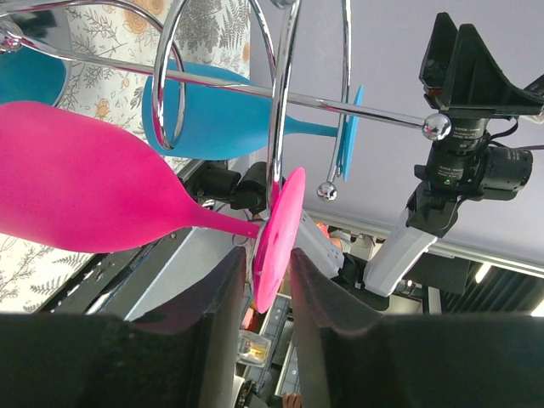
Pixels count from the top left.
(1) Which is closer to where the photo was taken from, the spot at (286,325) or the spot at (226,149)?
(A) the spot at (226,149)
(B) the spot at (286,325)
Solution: A
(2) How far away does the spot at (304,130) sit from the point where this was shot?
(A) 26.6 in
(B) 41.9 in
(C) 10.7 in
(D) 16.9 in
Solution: C
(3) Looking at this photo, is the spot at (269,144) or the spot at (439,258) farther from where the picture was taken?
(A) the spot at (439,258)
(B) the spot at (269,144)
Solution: A
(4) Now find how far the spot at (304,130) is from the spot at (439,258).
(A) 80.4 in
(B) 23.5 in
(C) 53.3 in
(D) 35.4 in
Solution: D
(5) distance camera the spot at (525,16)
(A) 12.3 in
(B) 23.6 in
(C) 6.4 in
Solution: B
